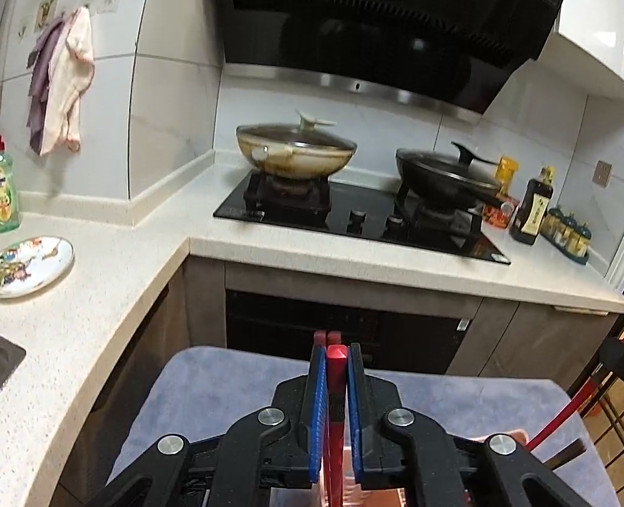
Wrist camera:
[INFO] pixel x=144, y=386 distance from viewpoint: 47 cm
[INFO] viewer distance to pixel x=536, y=146: 106 cm
[INFO] estimated depth of pixel x=352, y=270: 66 cm
[INFO] pixel x=100, y=382 distance from lens: 33 cm
